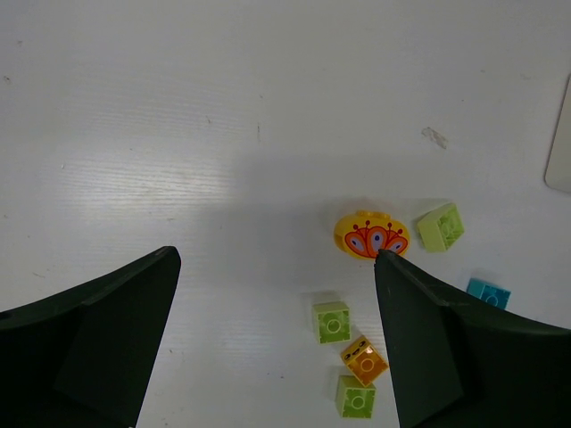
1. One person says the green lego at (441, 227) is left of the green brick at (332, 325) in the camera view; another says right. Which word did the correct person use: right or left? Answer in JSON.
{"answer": "right"}
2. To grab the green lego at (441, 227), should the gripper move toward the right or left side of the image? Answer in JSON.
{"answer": "right"}
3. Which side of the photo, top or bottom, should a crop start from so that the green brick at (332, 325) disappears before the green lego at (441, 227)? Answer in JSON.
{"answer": "bottom"}
